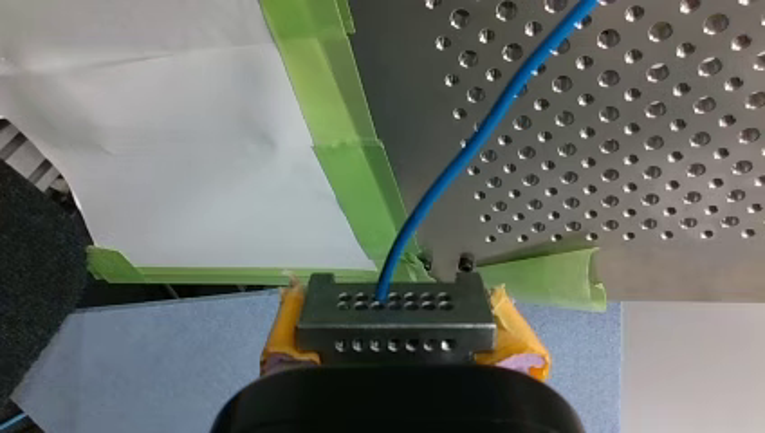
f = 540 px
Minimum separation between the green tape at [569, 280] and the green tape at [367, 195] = 2.5 in
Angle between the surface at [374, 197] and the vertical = 90°
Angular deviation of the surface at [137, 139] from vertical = 87°
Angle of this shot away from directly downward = 51°
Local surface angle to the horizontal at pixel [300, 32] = 1°
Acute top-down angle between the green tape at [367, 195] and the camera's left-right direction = 73°
